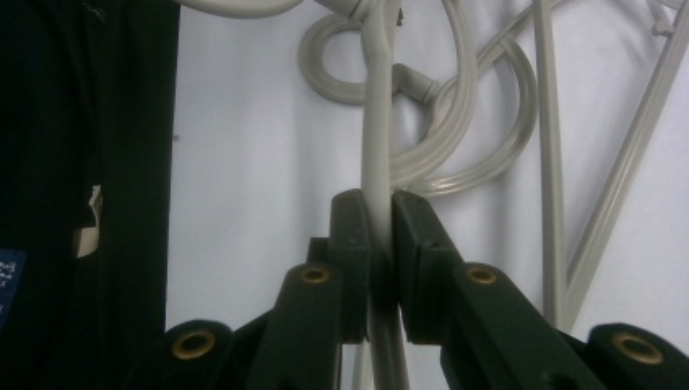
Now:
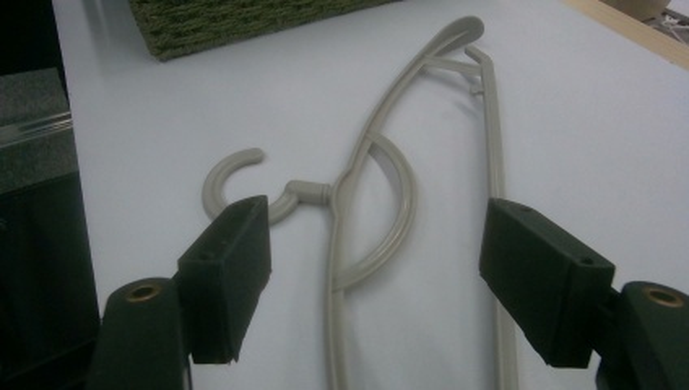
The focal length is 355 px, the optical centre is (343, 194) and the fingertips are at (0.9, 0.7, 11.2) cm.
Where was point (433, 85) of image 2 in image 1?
[603, 5]
